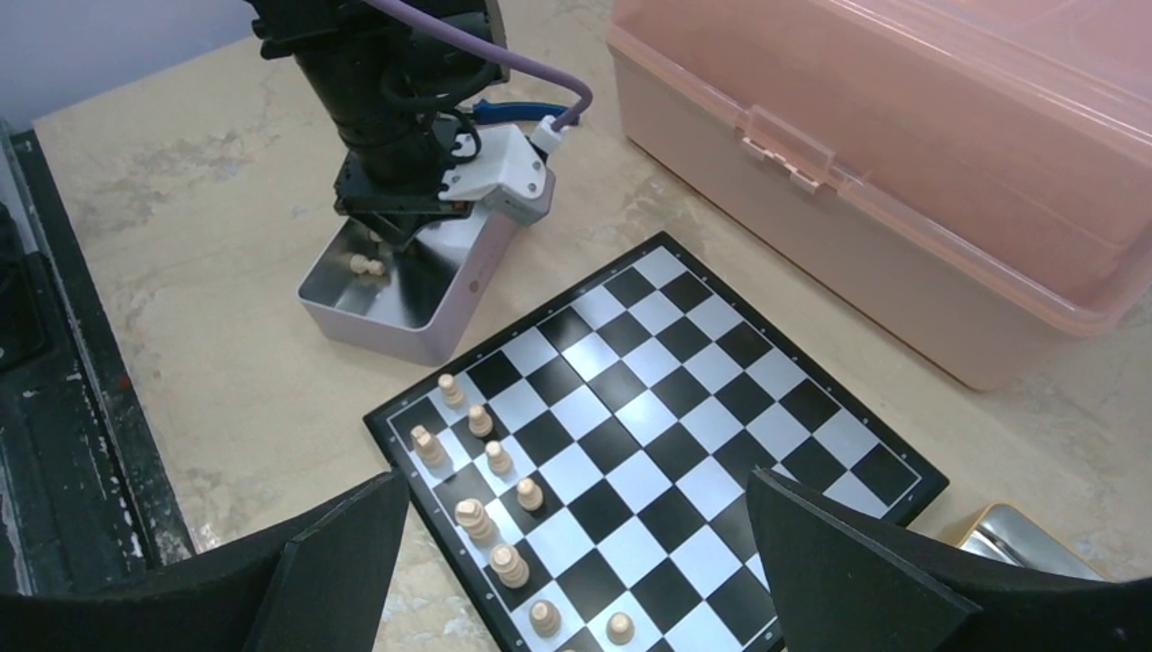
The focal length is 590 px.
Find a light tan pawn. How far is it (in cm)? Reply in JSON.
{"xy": [506, 563], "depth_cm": 31.6}
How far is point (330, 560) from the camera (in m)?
0.099
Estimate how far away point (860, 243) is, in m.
0.414
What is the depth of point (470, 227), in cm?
52.6
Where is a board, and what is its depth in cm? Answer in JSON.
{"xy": [650, 394], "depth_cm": 42.1}
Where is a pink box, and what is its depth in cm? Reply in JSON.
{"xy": [913, 135], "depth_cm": 34.7}
